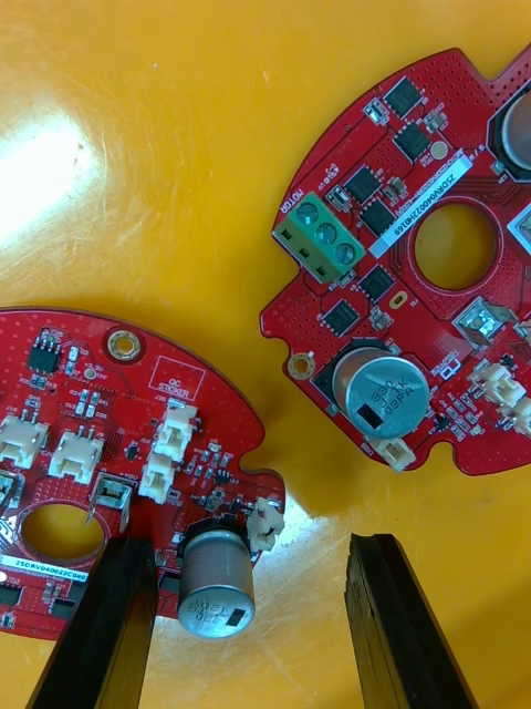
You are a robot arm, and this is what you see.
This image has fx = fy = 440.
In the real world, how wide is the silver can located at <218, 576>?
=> 1.5 centimetres
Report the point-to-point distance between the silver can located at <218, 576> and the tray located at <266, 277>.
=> 6.3 centimetres
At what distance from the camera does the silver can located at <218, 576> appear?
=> 8.8 centimetres
